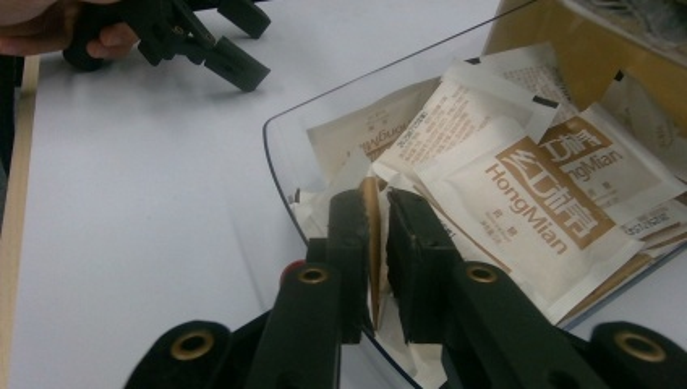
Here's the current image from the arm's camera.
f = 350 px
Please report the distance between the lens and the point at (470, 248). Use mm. 114mm
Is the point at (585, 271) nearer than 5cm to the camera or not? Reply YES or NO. NO
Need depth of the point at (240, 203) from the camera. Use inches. 7.6in
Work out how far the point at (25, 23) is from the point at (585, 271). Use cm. 33.9cm
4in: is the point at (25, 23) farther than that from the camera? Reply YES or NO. YES
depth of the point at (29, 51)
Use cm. 24.0cm
